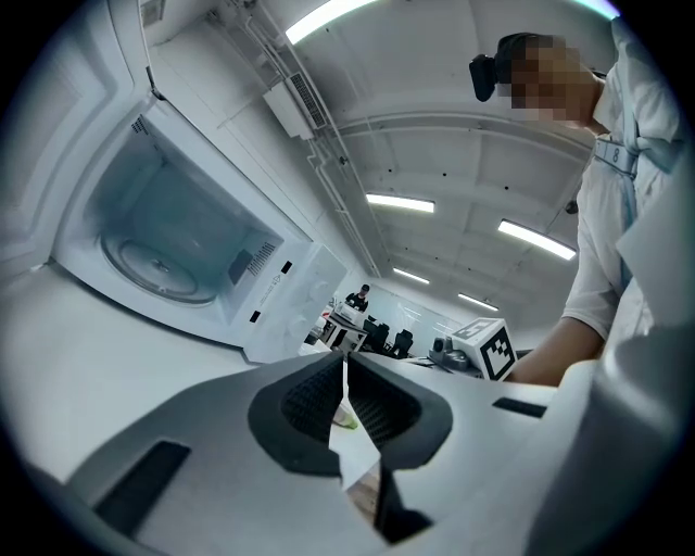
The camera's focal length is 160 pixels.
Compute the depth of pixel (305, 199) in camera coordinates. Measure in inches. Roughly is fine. about 126 in
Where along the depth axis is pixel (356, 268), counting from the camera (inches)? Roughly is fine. about 218 in
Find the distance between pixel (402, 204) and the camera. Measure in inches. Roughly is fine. about 98 in
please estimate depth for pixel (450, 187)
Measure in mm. about 2452 mm
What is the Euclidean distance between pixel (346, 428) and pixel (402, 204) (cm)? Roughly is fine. about 282 cm
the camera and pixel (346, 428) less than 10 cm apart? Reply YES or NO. NO
